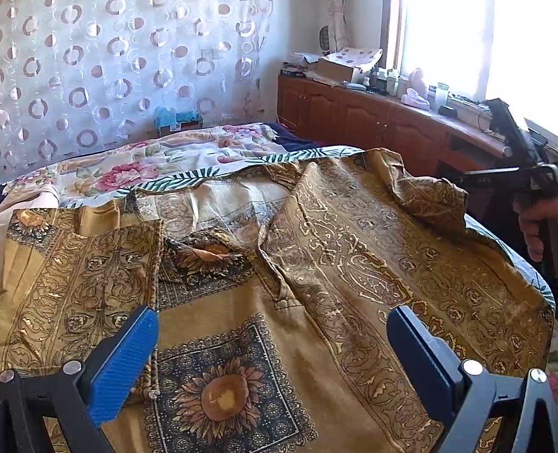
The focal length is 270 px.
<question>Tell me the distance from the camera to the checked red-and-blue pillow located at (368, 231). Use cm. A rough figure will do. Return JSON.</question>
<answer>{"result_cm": null}</answer>
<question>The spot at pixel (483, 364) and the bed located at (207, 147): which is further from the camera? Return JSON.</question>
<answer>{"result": "bed located at (207, 147)"}</answer>
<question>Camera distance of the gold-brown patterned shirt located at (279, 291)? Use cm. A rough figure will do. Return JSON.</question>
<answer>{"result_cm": 21}</answer>
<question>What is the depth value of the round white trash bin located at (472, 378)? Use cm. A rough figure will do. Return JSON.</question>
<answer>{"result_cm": null}</answer>
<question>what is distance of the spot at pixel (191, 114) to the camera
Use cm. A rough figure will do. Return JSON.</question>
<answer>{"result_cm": 174}</answer>
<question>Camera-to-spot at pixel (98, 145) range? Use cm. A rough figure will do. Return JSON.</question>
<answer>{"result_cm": 153}</answer>
